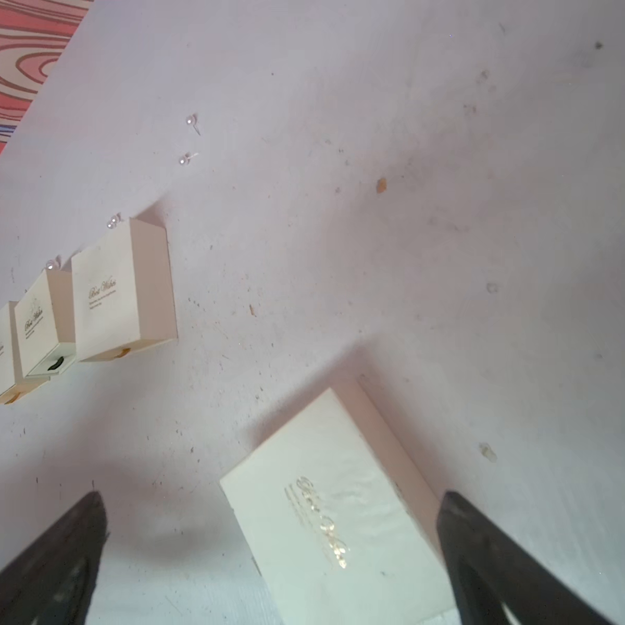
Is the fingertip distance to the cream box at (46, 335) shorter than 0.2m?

no

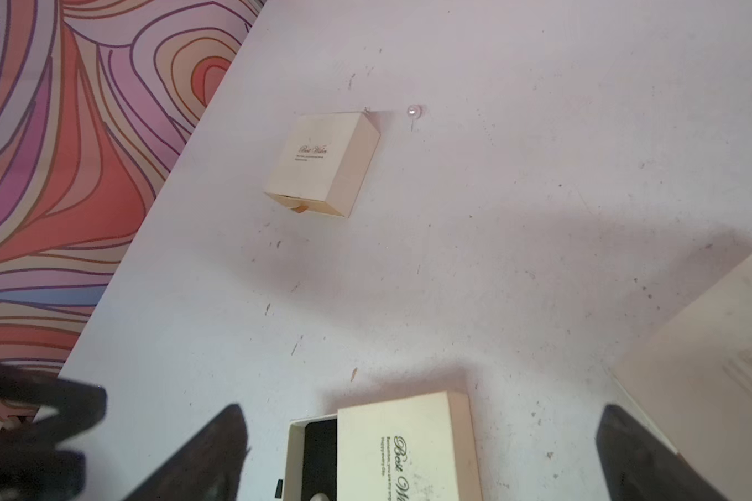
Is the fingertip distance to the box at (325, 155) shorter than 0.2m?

no

